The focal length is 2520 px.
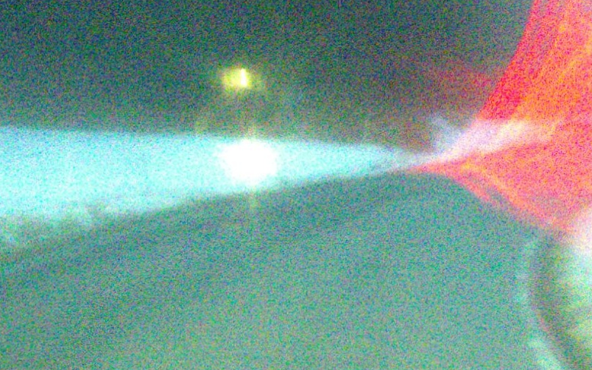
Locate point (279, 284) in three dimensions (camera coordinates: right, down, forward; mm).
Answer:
(-139, 825, 21144)

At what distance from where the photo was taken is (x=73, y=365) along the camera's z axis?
15457 mm

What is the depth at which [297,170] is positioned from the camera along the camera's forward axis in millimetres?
46289

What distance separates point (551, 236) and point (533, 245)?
0.08 m

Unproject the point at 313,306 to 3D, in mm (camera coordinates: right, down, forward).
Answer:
(134, 920, 19360)

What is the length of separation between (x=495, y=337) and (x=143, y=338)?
2.36m

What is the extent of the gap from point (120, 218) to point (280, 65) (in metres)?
13.1

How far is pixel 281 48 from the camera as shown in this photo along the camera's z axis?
46.3 meters

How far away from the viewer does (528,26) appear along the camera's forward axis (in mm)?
10223

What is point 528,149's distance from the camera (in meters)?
10.2

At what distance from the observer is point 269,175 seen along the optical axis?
4625 cm

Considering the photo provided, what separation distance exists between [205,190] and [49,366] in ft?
101

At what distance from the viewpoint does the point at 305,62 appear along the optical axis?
151 feet

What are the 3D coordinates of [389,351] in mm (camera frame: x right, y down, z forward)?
(583, 1034, 15832)

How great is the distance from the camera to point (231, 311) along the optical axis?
60.6 ft

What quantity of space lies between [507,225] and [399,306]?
8.97 m

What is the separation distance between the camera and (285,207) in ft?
152
